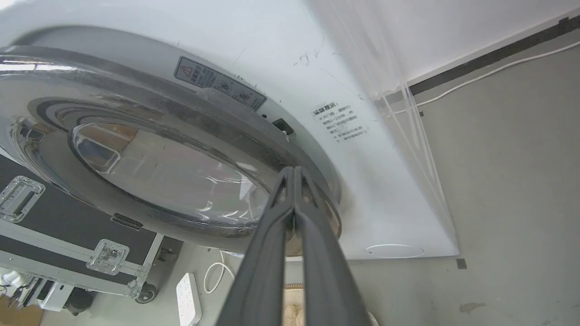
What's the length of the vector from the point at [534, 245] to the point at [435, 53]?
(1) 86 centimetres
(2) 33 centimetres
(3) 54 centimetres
3
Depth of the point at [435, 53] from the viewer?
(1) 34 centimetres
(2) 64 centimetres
2
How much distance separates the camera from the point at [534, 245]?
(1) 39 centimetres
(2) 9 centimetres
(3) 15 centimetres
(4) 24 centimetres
1
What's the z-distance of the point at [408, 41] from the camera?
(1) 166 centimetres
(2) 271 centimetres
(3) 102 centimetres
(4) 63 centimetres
4
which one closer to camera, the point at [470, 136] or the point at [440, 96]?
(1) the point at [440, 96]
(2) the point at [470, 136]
2
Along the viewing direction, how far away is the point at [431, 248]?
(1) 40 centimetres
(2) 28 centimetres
1
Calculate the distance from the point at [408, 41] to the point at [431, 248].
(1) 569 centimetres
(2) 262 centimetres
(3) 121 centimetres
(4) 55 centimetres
4
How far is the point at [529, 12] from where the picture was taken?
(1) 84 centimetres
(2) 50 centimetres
2
